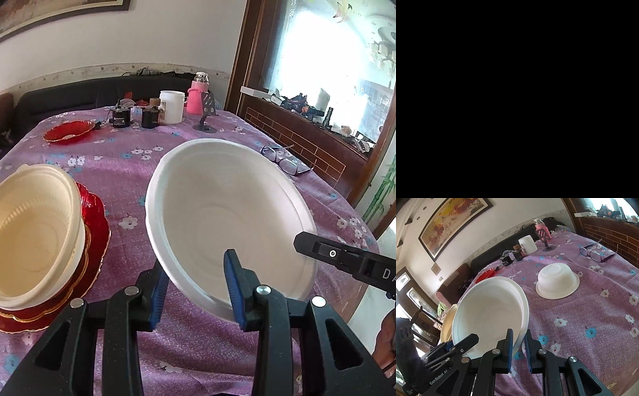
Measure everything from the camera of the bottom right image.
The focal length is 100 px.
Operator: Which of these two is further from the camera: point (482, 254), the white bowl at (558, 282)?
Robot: Point (482, 254)
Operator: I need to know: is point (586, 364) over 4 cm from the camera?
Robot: Yes
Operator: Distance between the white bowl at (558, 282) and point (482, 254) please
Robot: Around 184.0 cm
